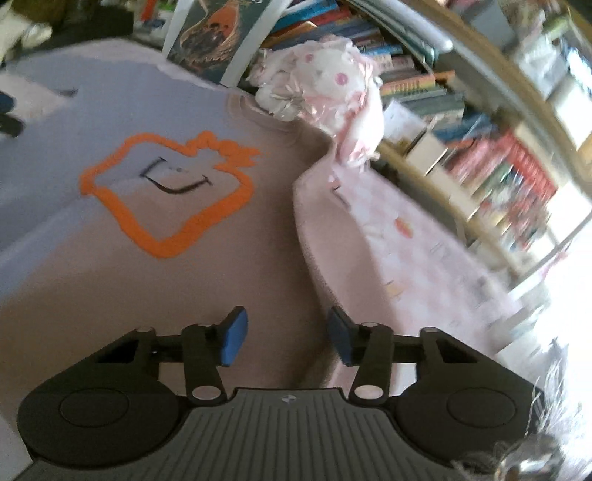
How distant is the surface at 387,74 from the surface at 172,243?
48.9 centimeters
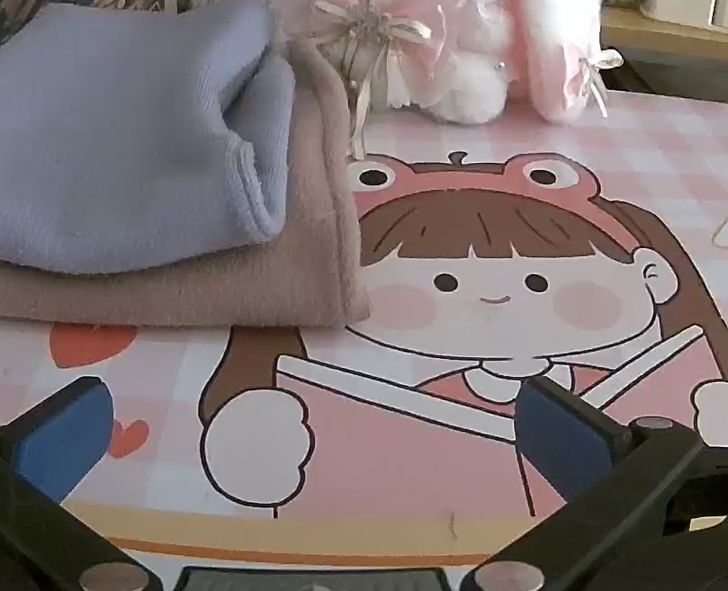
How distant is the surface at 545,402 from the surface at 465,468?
8.4 centimeters
